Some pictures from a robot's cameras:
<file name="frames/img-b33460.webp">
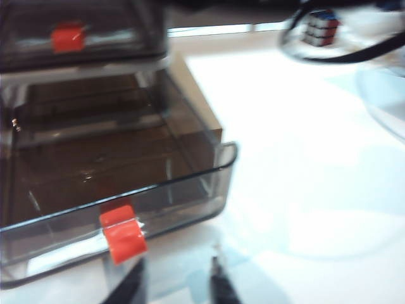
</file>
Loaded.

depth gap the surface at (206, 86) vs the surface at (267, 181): 175mm.
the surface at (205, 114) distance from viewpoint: 263mm.
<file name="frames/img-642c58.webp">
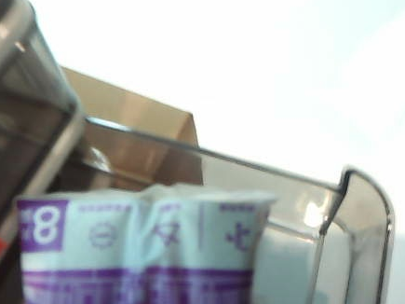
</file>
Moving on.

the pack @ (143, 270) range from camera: 76mm.
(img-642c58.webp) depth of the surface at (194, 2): 387mm.
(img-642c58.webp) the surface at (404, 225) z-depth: 271mm.
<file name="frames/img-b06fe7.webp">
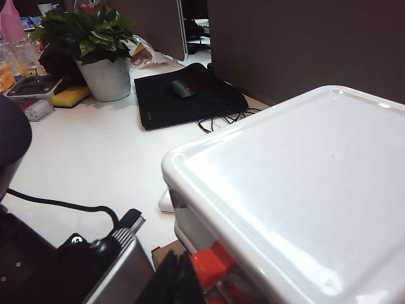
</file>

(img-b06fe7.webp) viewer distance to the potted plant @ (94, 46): 768mm.
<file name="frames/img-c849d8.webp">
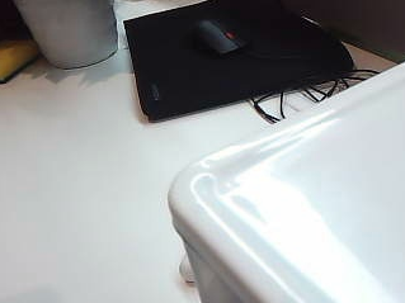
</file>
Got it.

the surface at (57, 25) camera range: 901mm.
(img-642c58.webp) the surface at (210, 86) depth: 336mm.
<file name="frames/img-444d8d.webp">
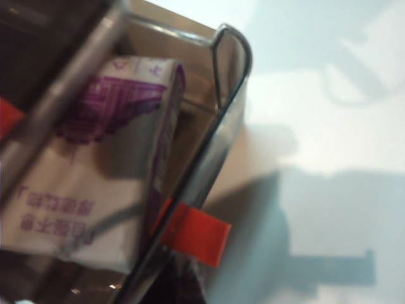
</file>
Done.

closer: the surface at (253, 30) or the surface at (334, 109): The surface at (334, 109).
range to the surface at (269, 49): 266mm.
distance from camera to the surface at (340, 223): 204mm.
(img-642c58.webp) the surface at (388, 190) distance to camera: 283mm.
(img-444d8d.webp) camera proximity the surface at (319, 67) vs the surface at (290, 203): The surface at (290, 203).
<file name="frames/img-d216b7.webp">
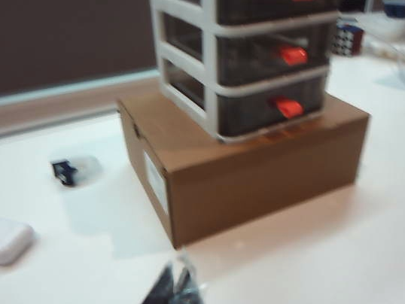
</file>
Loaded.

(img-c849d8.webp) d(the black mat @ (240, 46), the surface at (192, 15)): 199mm.
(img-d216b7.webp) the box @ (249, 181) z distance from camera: 332mm.
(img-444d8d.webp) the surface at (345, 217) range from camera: 205mm.
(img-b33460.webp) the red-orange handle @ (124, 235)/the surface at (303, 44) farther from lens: The surface at (303, 44).
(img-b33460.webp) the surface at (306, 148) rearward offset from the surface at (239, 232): 108mm.
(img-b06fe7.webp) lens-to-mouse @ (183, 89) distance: 836mm.
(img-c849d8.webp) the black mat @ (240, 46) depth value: 823mm.
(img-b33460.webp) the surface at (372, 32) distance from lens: 595mm.
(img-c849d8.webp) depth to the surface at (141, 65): 852mm.
